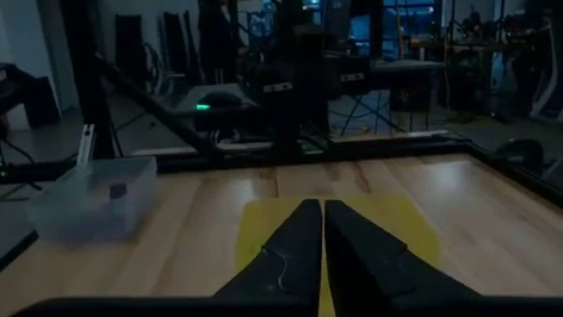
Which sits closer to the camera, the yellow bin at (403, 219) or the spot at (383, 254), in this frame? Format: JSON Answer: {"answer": "spot at (383, 254)"}
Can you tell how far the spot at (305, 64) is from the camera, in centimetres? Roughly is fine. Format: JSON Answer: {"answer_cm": 58}
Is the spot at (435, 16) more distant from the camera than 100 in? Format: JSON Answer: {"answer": true}
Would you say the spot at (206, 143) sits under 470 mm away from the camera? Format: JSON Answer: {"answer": false}
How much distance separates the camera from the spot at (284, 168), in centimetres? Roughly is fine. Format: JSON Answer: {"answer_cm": 75}
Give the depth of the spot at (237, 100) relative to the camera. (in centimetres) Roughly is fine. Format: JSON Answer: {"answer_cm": 107}
